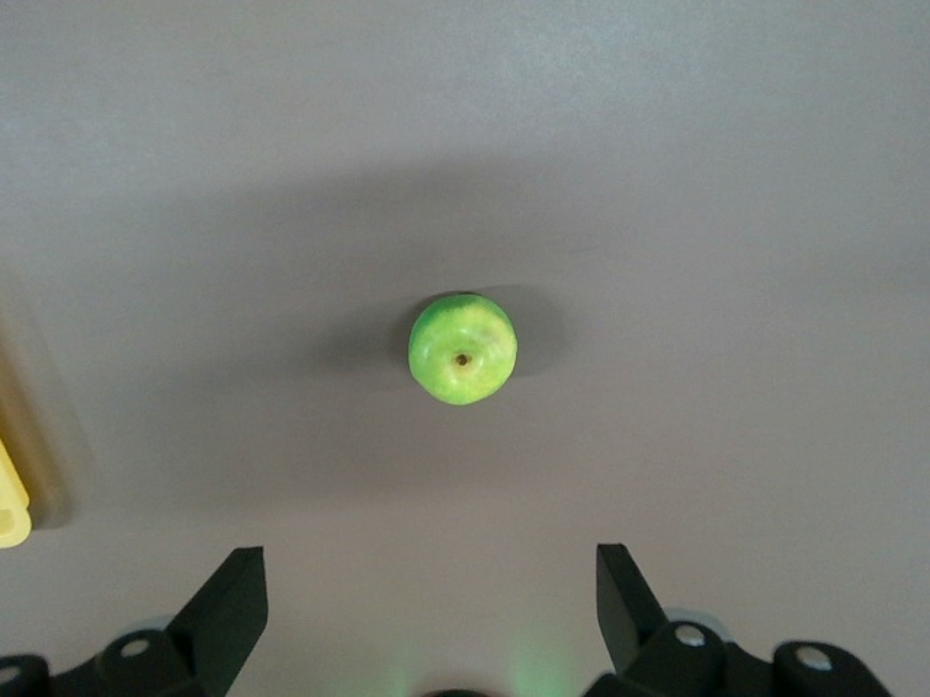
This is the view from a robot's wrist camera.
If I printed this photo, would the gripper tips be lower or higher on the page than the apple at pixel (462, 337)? lower
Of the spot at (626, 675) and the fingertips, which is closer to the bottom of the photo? the spot at (626, 675)
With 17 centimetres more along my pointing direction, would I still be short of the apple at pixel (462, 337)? yes
